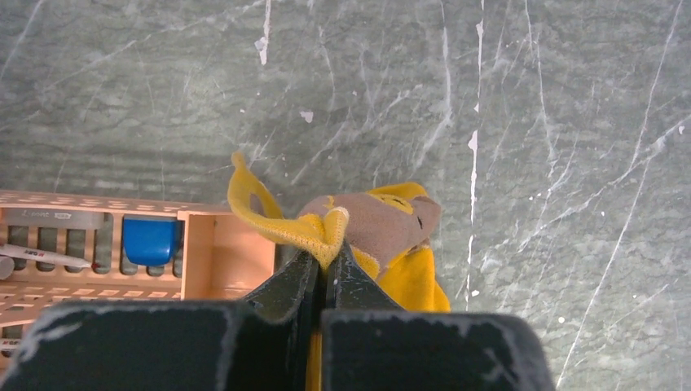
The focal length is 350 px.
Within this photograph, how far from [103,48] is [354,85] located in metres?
0.239

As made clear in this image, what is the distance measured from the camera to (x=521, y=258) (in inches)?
15.30

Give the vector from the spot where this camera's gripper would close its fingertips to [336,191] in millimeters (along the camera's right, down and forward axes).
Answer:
(-3, -24, 209)

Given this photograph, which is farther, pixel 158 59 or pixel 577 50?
pixel 577 50

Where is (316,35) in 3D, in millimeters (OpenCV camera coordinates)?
(-28, -162, 349)

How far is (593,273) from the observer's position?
0.402 m

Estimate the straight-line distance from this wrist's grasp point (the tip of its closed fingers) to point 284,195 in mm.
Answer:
209

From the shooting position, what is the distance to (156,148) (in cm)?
33.3

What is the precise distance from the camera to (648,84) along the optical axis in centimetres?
40.2

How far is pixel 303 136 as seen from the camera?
13.84 inches

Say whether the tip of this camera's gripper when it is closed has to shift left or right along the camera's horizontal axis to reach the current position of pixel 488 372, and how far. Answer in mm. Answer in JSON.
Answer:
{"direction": "right", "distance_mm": 19}

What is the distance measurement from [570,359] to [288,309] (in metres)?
0.459

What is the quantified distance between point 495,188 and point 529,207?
0.152 feet

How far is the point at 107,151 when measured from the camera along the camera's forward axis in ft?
1.073

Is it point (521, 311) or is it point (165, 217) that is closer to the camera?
point (165, 217)

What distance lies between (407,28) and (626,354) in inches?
17.84

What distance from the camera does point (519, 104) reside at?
0.381 metres

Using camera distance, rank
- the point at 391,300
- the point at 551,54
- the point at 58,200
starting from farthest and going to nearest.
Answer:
the point at 551,54, the point at 58,200, the point at 391,300

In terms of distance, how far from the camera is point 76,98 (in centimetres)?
32.2

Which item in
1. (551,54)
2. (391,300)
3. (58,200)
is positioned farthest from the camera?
(551,54)

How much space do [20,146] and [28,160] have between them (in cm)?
1.4

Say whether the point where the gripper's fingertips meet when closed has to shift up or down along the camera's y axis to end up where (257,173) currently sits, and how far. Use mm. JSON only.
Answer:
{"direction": "up", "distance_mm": 41}

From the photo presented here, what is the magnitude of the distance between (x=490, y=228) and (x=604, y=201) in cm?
14.4

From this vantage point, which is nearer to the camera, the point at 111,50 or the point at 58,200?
the point at 58,200

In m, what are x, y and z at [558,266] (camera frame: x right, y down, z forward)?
(0.243, 0.078, 0.396)

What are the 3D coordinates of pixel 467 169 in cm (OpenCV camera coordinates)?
(13.1, -3.0, 37.6)

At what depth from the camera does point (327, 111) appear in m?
0.354
